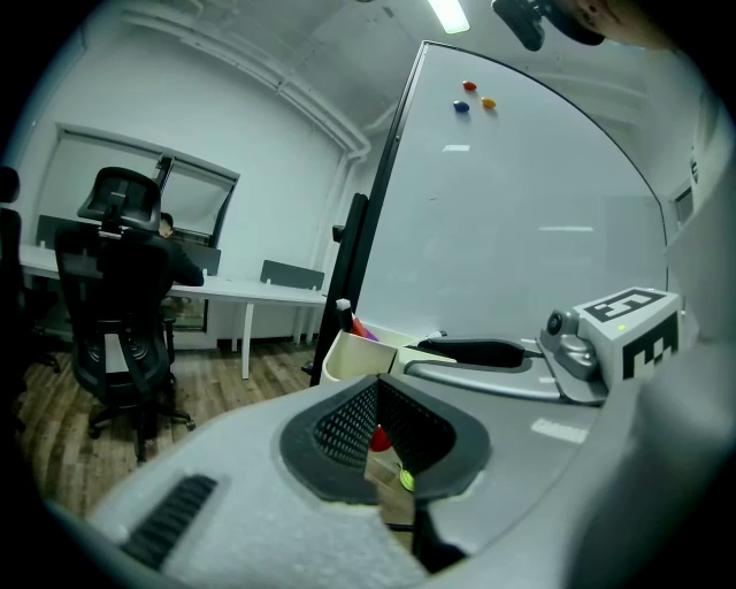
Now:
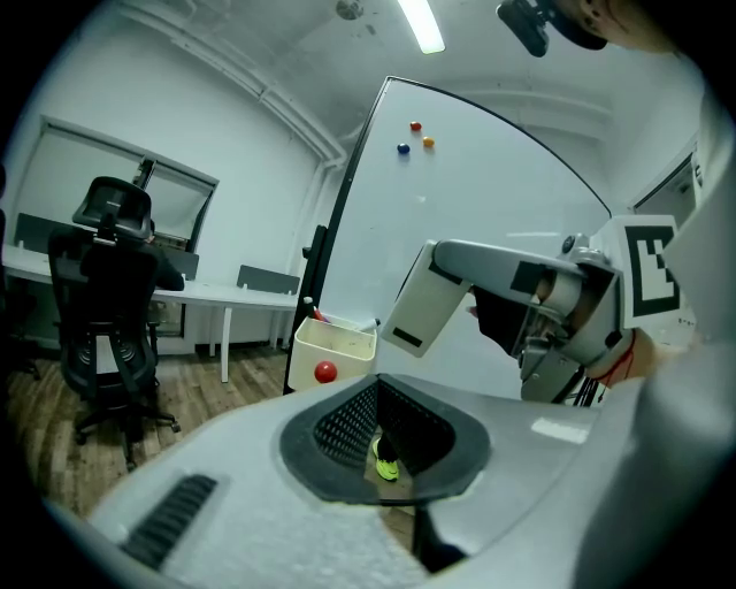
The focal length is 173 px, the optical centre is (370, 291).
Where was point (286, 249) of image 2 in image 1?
[311, 243]
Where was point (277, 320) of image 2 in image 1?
[301, 315]
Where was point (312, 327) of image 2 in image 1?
[348, 345]
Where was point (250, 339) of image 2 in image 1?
[273, 335]
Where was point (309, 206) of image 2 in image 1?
[334, 199]
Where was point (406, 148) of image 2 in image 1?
[464, 107]
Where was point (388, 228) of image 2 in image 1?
[454, 200]
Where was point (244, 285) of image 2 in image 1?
[267, 281]
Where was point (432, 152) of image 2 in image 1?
[494, 113]
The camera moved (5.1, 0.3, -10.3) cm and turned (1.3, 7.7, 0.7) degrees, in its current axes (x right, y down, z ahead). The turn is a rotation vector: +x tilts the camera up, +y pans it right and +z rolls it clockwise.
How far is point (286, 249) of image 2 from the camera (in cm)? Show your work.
Match in image 1: (311, 243)
Lens distortion: small
With the camera's turn undone = (311, 243) rotated by (-1.3, -7.7, -0.7) degrees = (283, 245)
Disparity in y = 245 − 249 = -4 px, too small to triangulate
Depth by eye ≈ 209.4 cm
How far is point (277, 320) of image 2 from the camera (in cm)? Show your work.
Match in image 1: (301, 315)
Lens distortion: small
With the camera's turn undone = (301, 315) rotated by (-1.3, -7.7, -0.7) degrees = (272, 322)
Disparity in x = 272 − 277 = -5 px, too small to triangulate
Depth by eye ≈ 210.8 cm
